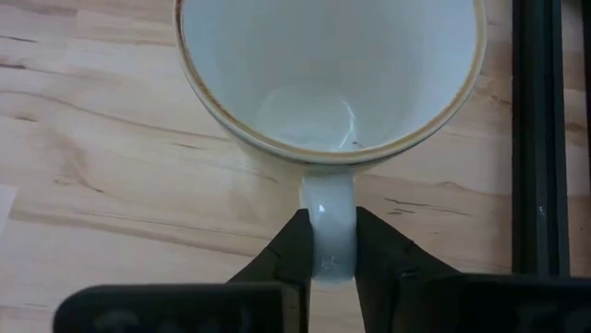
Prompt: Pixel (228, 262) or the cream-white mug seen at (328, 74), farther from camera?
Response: pixel (228, 262)

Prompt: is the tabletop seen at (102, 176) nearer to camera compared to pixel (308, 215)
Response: no

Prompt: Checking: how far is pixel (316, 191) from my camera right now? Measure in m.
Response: 0.093

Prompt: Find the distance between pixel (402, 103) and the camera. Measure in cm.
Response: 11.9

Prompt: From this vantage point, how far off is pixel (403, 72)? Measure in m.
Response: 0.118

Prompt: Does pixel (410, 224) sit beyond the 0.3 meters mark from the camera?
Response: no

